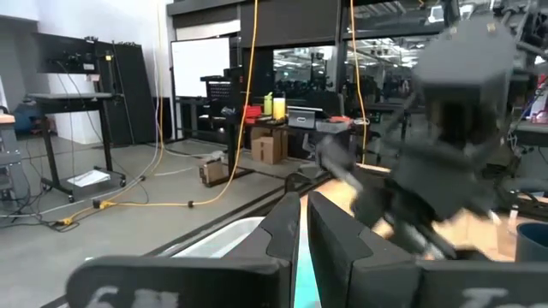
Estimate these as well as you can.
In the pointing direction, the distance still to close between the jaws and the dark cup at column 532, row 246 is 16.3 centimetres.
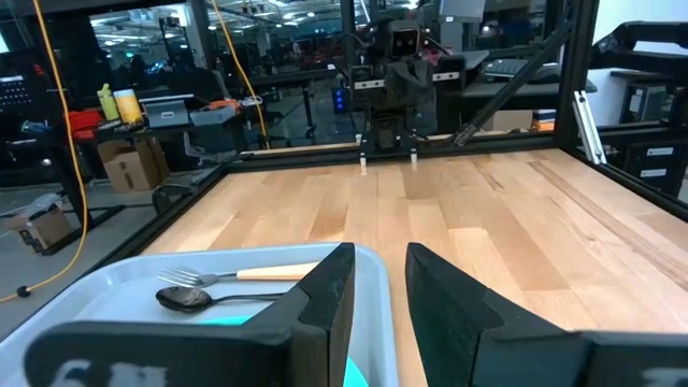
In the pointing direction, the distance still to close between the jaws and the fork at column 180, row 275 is 28.1 centimetres.
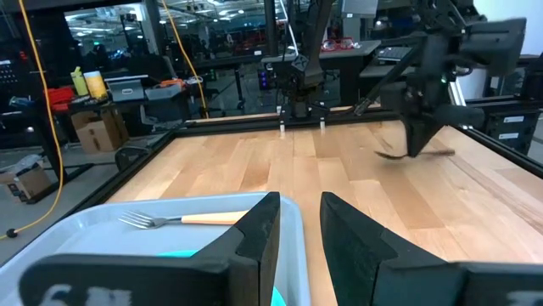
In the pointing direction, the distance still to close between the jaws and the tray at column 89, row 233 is 24.9 centimetres.
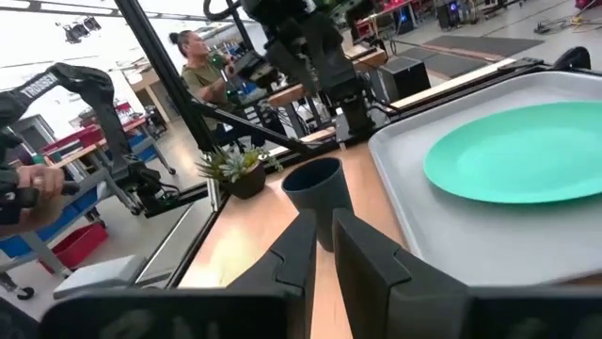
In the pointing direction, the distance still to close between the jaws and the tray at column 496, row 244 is 16.1 centimetres.
